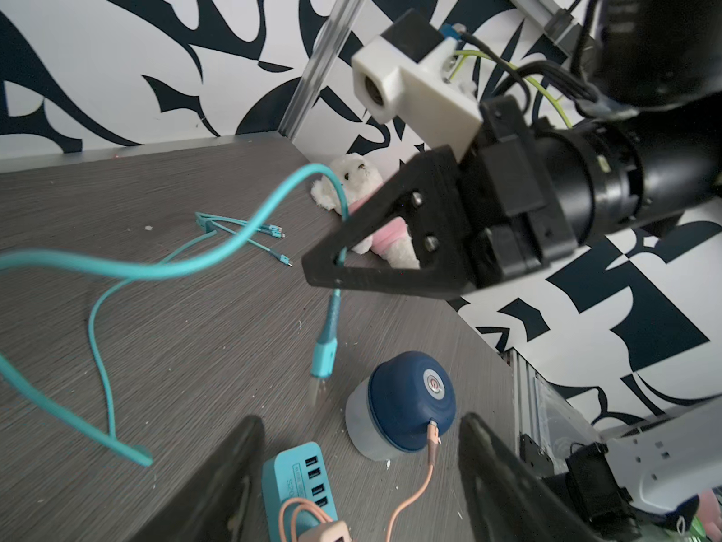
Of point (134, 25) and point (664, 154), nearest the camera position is point (664, 154).
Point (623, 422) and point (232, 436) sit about 93.9cm from each other.
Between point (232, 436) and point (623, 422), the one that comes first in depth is point (232, 436).
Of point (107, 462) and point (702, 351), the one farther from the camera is point (702, 351).
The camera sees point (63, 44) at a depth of 29.7cm.
